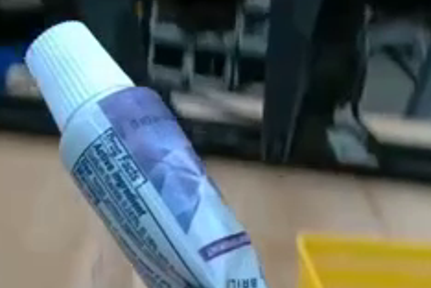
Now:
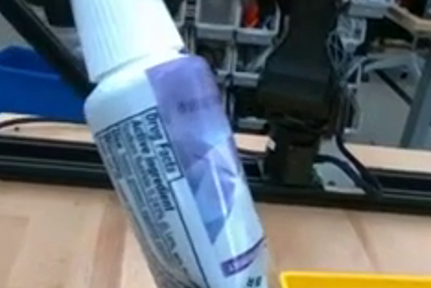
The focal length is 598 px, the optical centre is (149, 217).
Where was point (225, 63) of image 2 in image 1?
[232, 31]
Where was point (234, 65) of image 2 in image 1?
[242, 30]
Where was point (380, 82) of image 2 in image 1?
[386, 58]
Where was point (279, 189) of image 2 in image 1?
[293, 155]
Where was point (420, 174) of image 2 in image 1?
out of view
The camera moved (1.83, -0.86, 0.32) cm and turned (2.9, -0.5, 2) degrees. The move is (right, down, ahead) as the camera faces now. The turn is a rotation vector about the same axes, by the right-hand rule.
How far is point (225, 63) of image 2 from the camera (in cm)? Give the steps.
In image 1: (232, 31)
Lens distortion: small
Without the rotation = (232, 31) rotated by (-2.9, 0.5, -2) degrees = (230, 61)
Shift in x = 230 − 225 = 5 px, too small to triangulate
Depth ≈ 224.3 cm
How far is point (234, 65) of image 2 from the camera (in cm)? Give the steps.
In image 1: (242, 30)
Lens distortion: small
Without the rotation = (242, 30) rotated by (-2.9, 0.5, -2) degrees = (240, 59)
Shift in x = 240 − 234 = 6 px, too small to triangulate
Depth ≈ 223.1 cm
